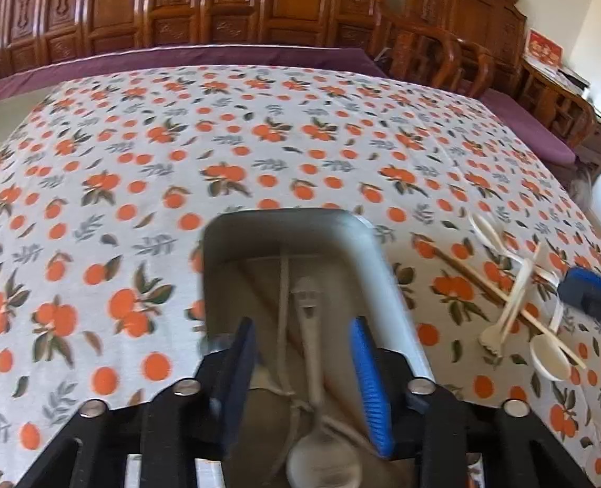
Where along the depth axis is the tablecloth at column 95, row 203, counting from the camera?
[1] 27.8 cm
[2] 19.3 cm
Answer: 1
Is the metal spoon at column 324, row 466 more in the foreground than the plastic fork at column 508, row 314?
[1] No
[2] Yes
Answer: 2
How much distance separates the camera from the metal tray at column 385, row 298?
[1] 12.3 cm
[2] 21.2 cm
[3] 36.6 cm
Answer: 2
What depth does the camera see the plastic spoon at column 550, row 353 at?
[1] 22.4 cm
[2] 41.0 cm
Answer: 1
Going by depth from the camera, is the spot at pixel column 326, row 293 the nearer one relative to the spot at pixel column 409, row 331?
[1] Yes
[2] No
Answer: 2
